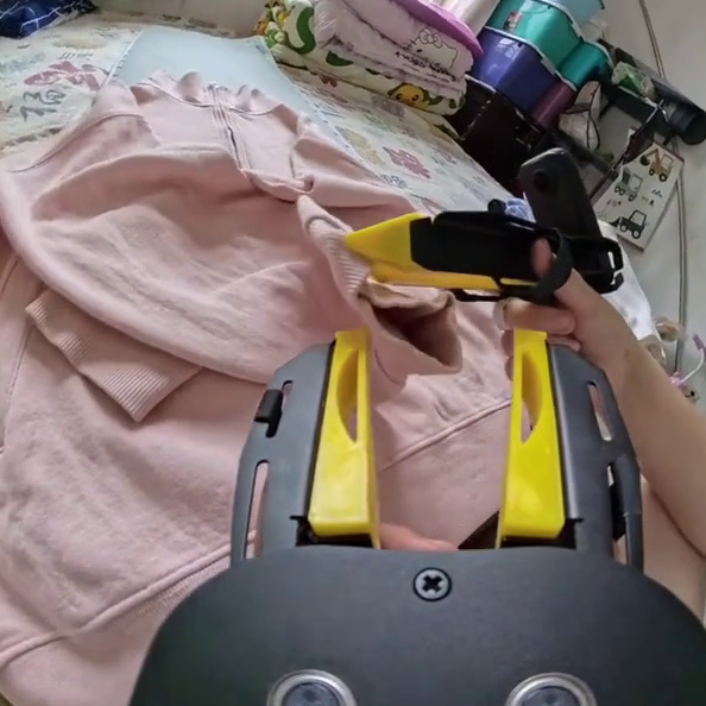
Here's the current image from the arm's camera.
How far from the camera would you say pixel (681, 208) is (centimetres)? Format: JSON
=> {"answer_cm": 140.2}
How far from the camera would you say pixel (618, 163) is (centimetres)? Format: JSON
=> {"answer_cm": 141.1}
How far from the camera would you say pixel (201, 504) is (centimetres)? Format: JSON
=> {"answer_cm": 19.3}
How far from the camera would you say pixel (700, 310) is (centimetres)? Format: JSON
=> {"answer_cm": 140.6}
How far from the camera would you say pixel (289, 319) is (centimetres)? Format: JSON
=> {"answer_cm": 29.3}
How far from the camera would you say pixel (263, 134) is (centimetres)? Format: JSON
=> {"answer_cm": 51.7}
